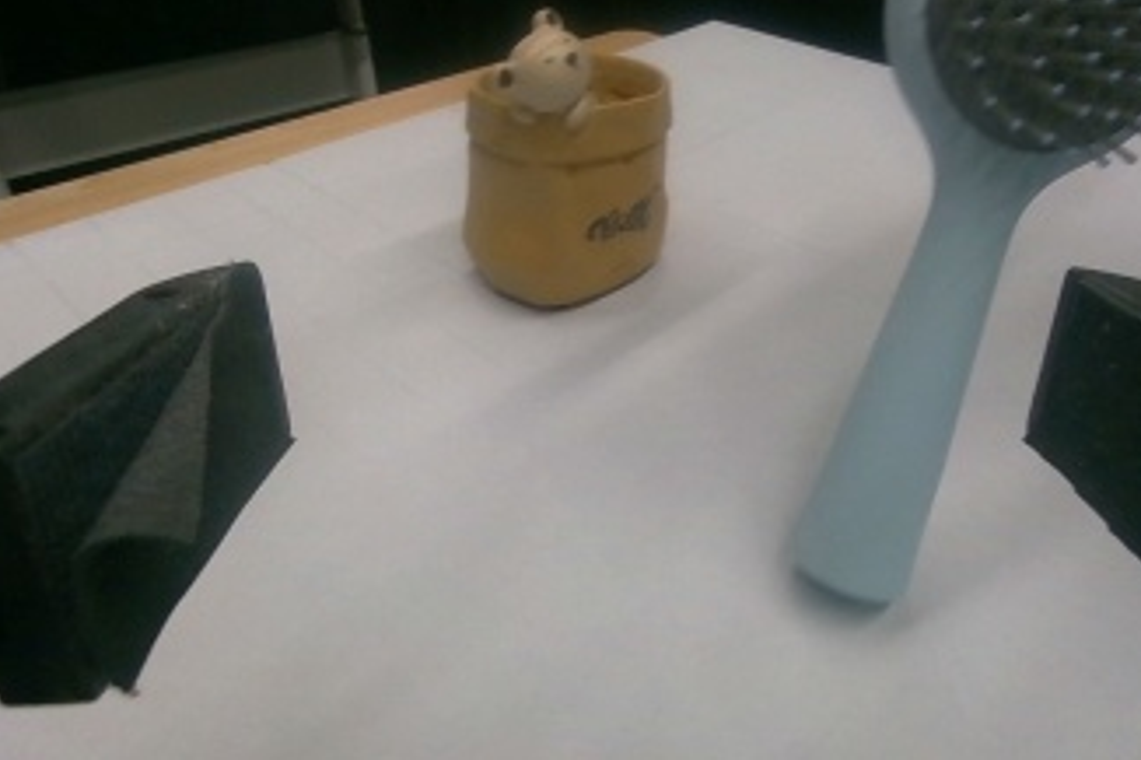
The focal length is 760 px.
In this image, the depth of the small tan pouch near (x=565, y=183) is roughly 0.27 m.
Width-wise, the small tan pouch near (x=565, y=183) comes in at 0.07 m.
